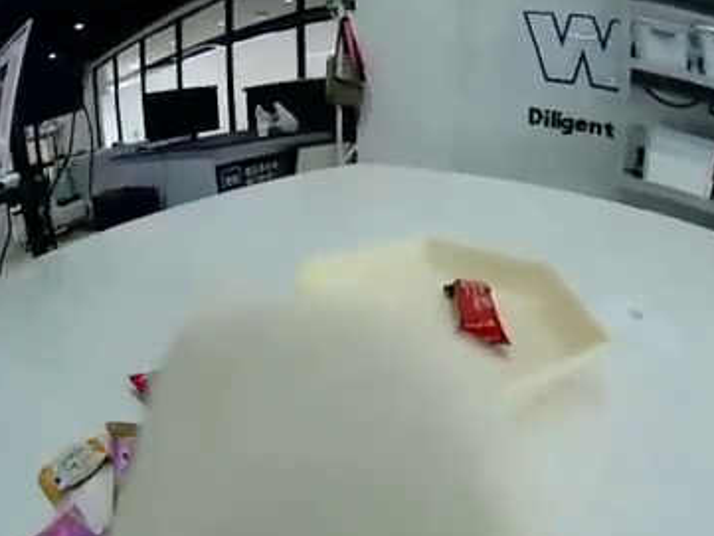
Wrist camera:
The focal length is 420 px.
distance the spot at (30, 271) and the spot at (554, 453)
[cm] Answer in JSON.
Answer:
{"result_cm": 61.1}
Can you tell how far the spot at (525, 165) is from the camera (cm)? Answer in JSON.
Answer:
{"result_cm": 243.2}
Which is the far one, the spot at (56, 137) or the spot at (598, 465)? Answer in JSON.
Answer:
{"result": "spot at (56, 137)"}
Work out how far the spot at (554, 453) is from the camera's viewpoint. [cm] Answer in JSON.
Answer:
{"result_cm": 17.8}
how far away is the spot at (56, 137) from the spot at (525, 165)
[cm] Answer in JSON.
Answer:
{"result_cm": 473.8}
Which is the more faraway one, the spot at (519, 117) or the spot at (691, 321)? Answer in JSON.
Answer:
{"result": "spot at (519, 117)"}
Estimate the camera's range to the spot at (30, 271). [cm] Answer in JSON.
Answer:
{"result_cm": 43.8}
